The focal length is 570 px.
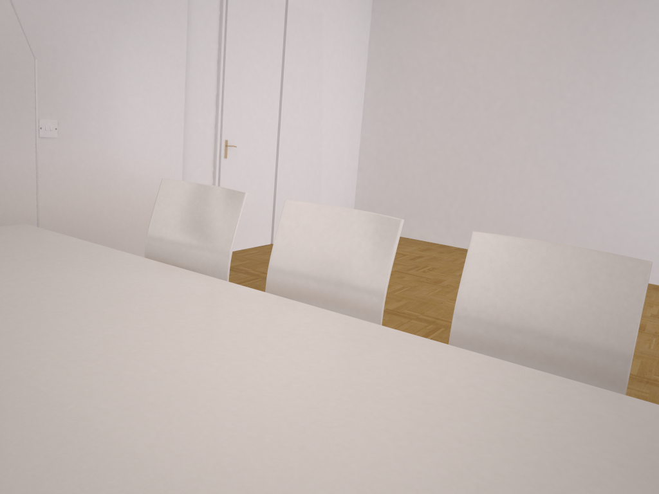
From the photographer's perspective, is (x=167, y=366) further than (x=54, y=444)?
Yes

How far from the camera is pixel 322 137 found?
6.21 m

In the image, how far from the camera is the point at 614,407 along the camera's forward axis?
107cm

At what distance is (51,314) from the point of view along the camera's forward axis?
4.30 feet

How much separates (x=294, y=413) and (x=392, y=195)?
19.3ft

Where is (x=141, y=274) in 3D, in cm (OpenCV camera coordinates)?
(-56, 12, 170)

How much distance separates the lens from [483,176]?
610 cm

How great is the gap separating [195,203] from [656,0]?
482 centimetres

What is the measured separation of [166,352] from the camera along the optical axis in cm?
115

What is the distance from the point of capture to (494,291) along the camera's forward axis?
164 centimetres

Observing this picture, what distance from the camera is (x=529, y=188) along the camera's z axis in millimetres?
5848

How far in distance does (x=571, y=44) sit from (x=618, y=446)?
5375mm

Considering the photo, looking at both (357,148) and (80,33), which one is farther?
(357,148)

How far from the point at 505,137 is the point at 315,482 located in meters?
5.64

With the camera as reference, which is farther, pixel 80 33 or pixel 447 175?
pixel 447 175

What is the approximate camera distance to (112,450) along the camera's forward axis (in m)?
0.81

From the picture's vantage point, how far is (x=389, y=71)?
6.57 metres

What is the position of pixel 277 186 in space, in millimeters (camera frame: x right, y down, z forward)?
(-518, -483, 5636)

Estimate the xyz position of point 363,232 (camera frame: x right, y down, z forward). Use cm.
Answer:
(11, -1, 190)

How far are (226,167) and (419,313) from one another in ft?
7.21

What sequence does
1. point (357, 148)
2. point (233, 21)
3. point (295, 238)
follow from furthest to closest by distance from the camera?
point (357, 148) → point (233, 21) → point (295, 238)

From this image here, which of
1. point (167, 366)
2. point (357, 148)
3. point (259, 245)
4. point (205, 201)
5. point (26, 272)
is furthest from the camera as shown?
point (357, 148)

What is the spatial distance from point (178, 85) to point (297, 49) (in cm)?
173
